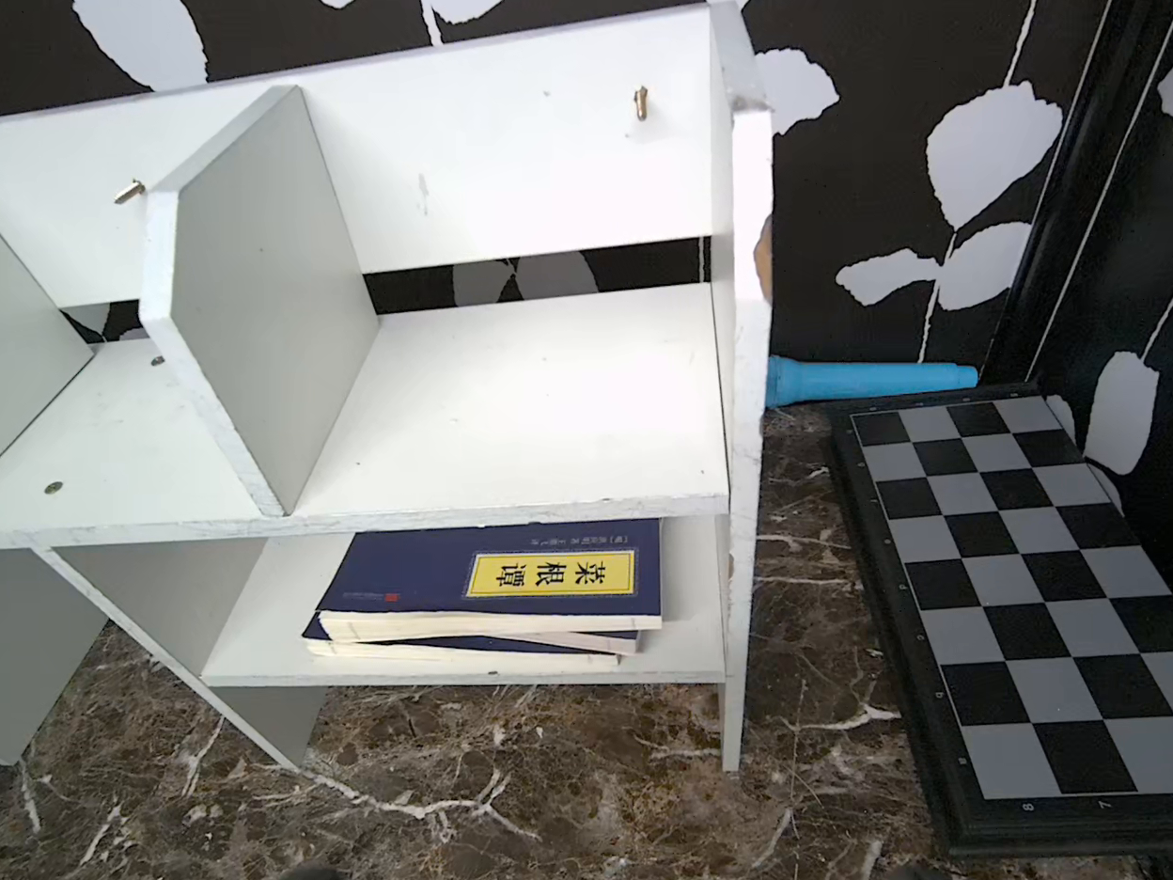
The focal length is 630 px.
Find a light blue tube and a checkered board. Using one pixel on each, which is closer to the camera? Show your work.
Light blue tube: pixel (796, 380), depth ≈ 62.5 cm
Checkered board: pixel (1085, 732), depth ≈ 36.9 cm
Compare the depths: 36.9 < 62.5
Closer: checkered board
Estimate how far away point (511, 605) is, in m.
0.34
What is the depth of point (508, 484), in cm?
26.0
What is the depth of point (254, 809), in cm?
44.6
